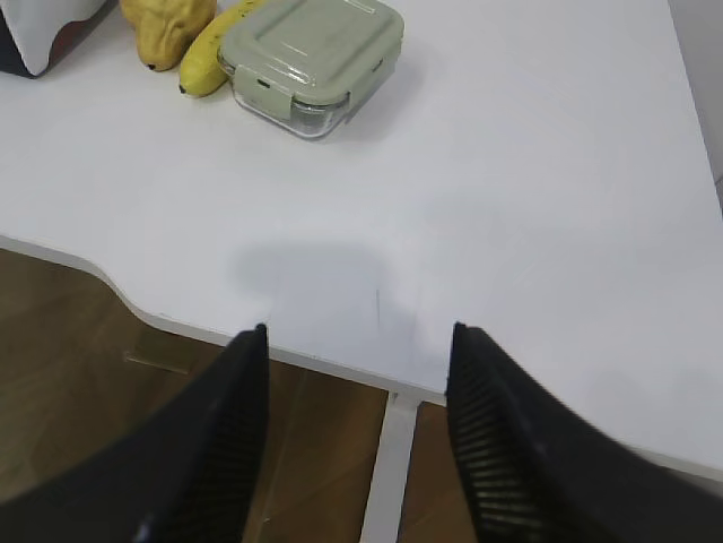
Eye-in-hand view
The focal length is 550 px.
Input: Camera-to-lunch box located at (312, 58) range?
Output: ~39.3 centimeters
Input: Could you figure out which of the point at (278, 128) and the point at (479, 351) is farther away?
Output: the point at (278, 128)
Input: Hey, which is nearer the camera, the point at (609, 286) or the point at (1, 399)?
Output: the point at (609, 286)
Input: What's the range from the camera to the point at (488, 238)?
Output: ~40.8 centimeters
Input: Between the point at (446, 160) and the point at (465, 320), what's closest to the camera?
Output: the point at (465, 320)
Input: Tell me how far it is between the point at (465, 320) and the lunch box located at (312, 58).
Output: ~21.1 centimeters
